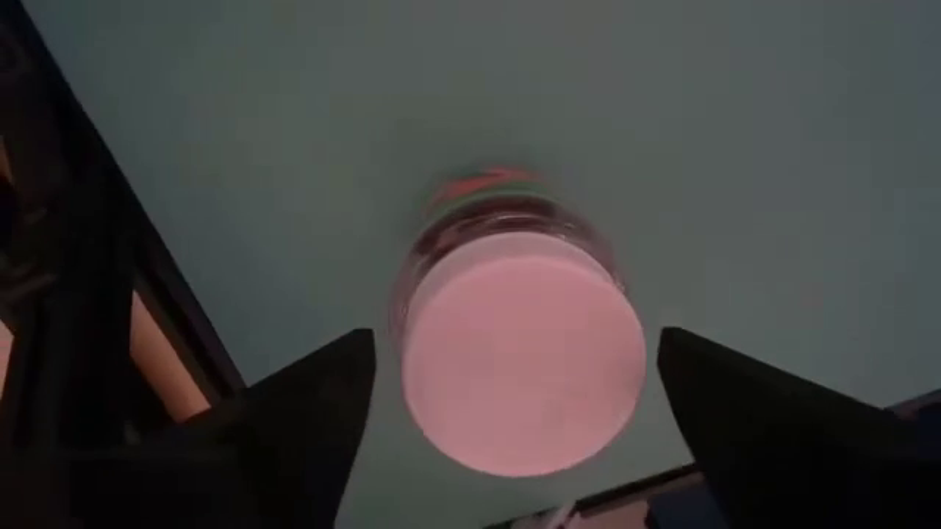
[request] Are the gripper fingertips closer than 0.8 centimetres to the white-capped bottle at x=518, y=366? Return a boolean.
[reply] false
